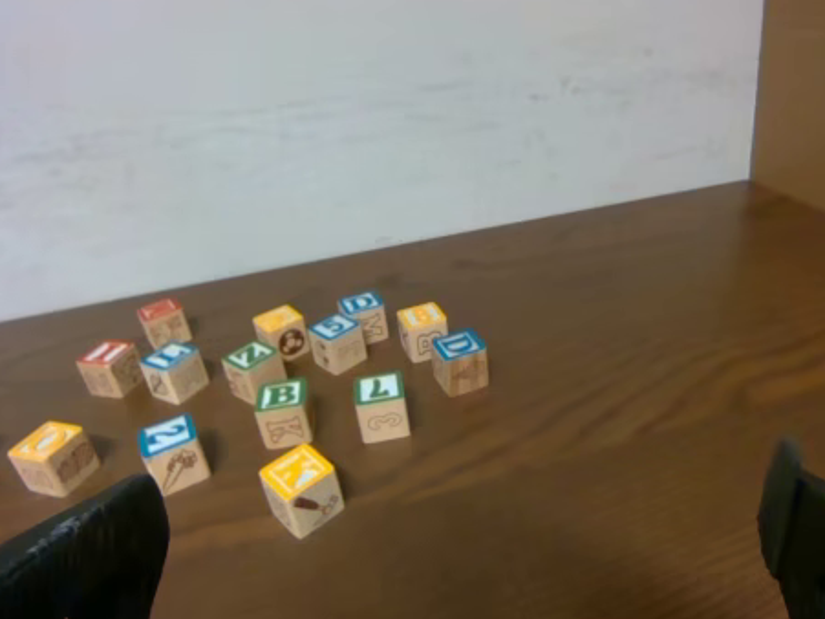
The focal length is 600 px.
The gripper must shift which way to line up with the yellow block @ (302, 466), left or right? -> Left
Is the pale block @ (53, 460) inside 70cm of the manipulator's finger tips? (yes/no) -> Yes
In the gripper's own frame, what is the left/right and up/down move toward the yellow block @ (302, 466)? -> Left by 8.2cm and down by 13.0cm
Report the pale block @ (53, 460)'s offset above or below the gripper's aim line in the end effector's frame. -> Down by 14.5cm
